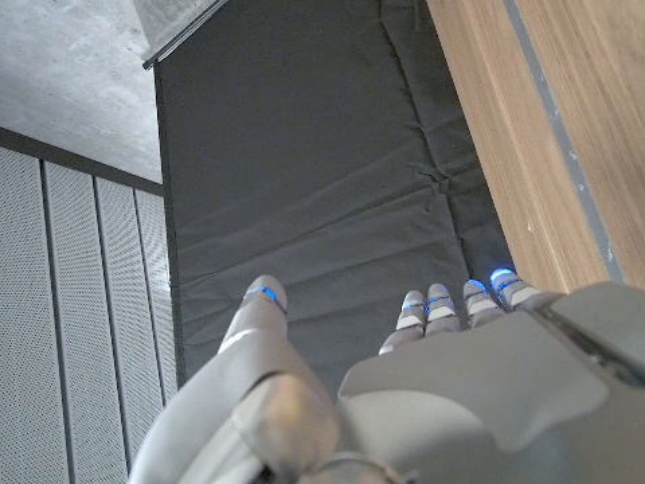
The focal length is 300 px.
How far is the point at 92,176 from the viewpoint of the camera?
1.595 meters

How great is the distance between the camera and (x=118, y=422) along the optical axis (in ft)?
4.255

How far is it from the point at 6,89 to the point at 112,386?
1.067 metres

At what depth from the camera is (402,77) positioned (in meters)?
0.663

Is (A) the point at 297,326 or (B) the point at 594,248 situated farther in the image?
(A) the point at 297,326

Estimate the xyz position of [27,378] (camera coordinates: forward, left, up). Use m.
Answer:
(1.131, 0.996, -0.433)

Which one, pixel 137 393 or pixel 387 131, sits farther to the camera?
pixel 137 393

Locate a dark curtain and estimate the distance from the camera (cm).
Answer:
[328,175], 72.8 cm

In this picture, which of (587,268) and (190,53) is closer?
(587,268)

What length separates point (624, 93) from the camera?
0.149 m

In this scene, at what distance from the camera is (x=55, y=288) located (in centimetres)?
129.7

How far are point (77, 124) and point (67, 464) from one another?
1199 mm

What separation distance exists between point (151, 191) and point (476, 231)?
1855mm

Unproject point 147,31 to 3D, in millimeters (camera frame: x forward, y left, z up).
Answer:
(1091, 566, 633)

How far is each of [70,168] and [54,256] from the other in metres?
0.407

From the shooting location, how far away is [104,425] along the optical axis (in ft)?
4.118

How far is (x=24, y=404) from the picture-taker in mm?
1100

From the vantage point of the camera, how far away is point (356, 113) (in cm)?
71.2
